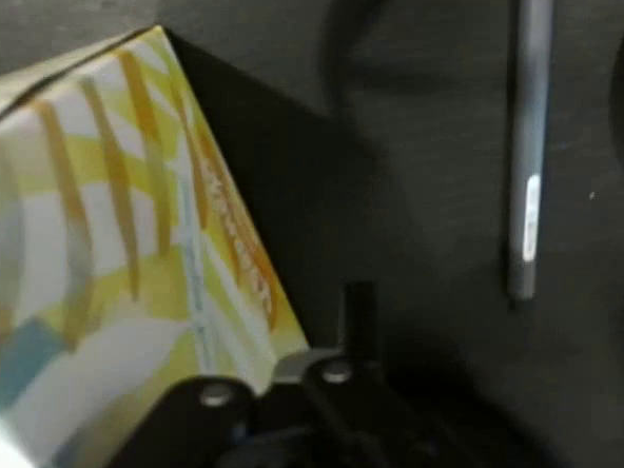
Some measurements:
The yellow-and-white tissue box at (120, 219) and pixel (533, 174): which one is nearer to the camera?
Looks like the yellow-and-white tissue box at (120, 219).
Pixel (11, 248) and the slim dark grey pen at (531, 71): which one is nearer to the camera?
Looks like pixel (11, 248).
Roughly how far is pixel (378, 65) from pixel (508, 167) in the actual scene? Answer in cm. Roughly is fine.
Estimated: 5 cm.
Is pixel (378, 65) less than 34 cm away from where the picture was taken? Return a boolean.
true
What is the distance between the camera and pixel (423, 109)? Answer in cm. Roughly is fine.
Looks like 21 cm.
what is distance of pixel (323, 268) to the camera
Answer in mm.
About 230 mm.
